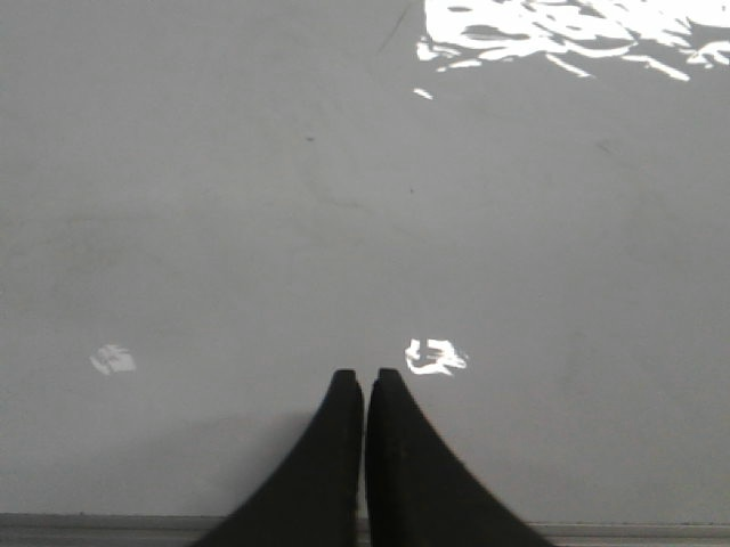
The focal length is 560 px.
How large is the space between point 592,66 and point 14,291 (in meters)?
0.168

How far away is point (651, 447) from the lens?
0.144m

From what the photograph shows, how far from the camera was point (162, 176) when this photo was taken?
0.155m

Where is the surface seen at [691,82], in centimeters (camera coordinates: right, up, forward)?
(8.8, 4.5, 15.3)

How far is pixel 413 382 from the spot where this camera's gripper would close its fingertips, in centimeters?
3.4

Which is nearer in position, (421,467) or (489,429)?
(421,467)

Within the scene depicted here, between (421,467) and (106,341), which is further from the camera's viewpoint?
(106,341)

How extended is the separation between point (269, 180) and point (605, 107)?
0.305 feet

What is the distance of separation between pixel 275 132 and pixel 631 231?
99 millimetres

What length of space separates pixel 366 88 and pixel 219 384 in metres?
0.090

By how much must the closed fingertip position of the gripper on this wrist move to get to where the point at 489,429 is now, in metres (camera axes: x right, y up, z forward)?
(0.033, -0.013, 0.030)

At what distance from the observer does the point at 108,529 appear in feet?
0.474

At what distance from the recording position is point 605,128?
152mm

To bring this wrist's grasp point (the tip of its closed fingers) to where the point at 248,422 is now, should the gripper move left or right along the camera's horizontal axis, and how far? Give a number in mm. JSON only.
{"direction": "left", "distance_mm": 31}

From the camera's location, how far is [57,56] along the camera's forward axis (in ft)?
0.523

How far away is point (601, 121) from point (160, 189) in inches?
4.77

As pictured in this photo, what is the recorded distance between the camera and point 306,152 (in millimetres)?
155

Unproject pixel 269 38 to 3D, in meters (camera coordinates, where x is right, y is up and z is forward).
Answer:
(-0.027, 0.060, 0.159)

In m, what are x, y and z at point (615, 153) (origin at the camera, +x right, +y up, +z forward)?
(0.067, 0.026, 0.151)

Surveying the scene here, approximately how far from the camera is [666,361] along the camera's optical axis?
0.146 metres

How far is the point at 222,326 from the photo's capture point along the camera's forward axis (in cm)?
15.1

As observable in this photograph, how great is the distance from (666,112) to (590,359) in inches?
2.72

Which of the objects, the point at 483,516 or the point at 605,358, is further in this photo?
the point at 605,358

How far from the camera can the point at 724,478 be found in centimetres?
14.3

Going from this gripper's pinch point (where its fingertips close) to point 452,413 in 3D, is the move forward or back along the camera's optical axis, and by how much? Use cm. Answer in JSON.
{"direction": "forward", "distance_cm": 3.1}
